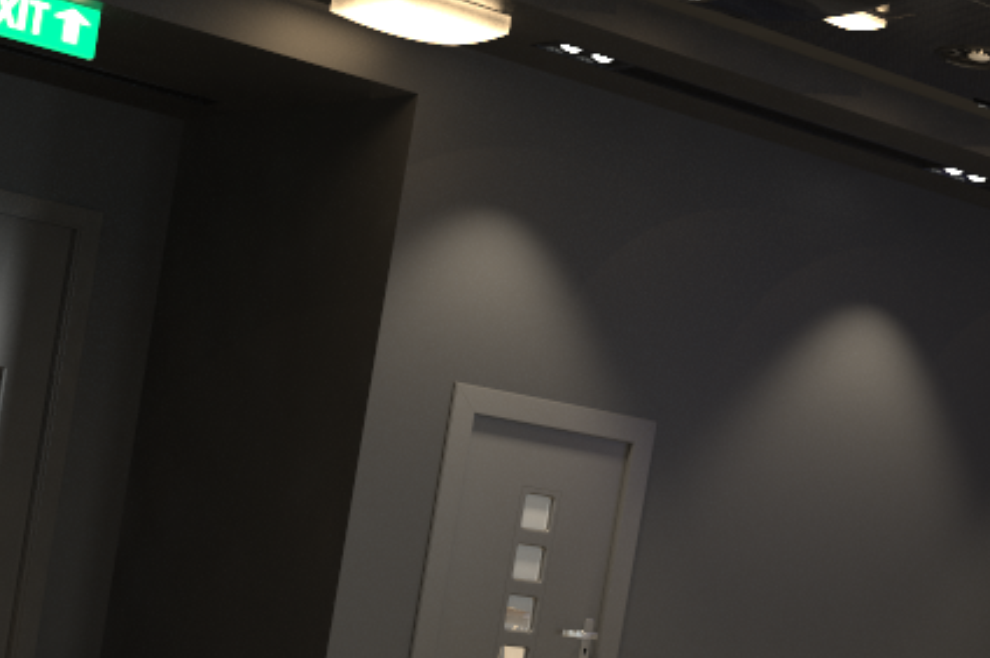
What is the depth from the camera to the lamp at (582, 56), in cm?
829.1
